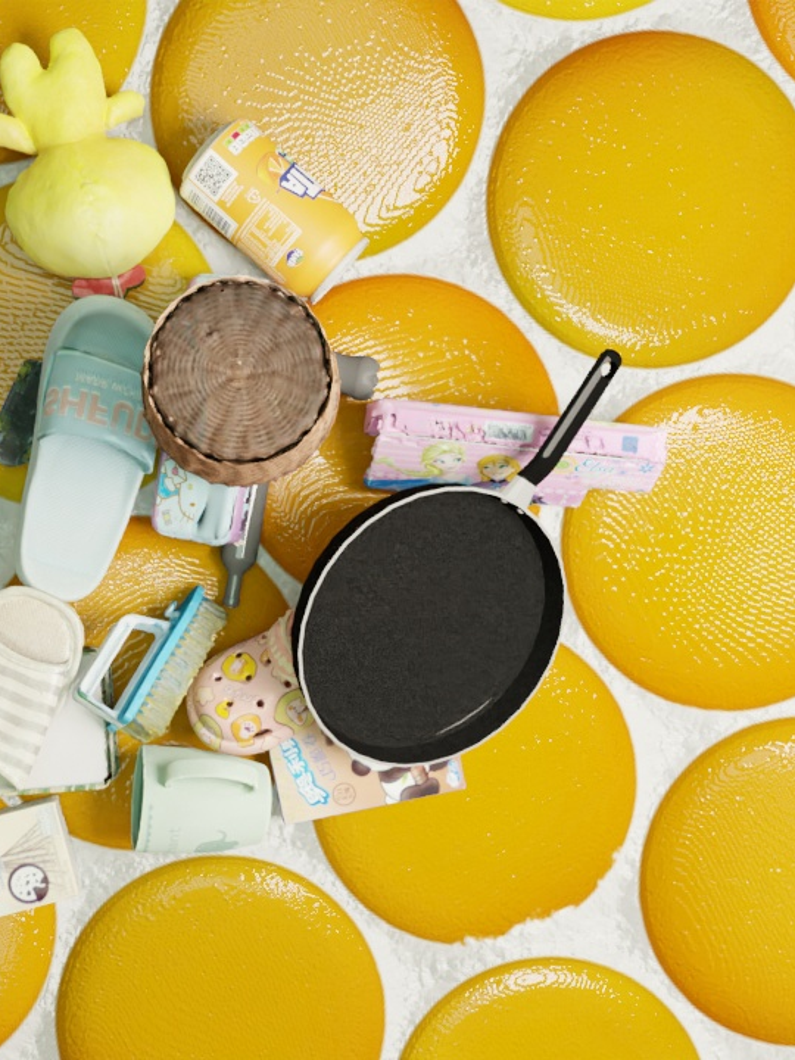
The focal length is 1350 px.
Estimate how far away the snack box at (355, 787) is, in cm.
109.8
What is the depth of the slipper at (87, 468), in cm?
106.0
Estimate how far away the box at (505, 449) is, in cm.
106.6
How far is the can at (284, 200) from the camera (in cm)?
106.2
